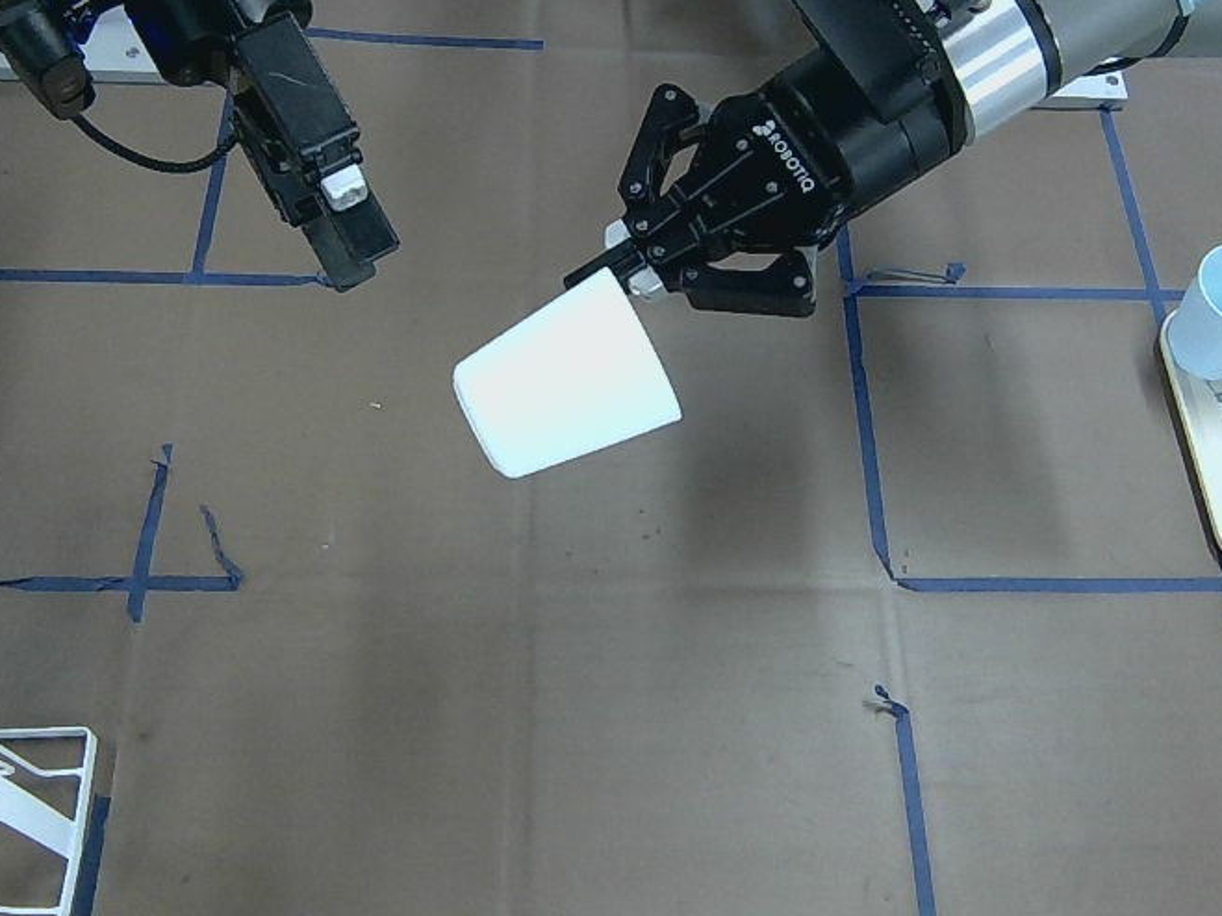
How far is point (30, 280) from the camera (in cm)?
95.0
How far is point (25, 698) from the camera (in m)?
0.80
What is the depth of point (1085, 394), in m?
0.94
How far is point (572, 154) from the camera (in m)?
1.03
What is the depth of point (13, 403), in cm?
90.2
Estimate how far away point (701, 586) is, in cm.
85.7
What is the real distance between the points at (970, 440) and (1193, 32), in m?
0.34
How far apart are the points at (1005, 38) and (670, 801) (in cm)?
48.5
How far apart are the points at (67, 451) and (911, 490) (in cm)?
58.3
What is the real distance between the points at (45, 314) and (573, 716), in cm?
48.8
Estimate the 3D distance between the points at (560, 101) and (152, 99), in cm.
32.9
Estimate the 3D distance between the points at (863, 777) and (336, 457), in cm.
40.8
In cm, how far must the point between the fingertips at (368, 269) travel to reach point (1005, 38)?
30.2
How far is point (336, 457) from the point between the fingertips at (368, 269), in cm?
31.8
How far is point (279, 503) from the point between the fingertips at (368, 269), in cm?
32.4
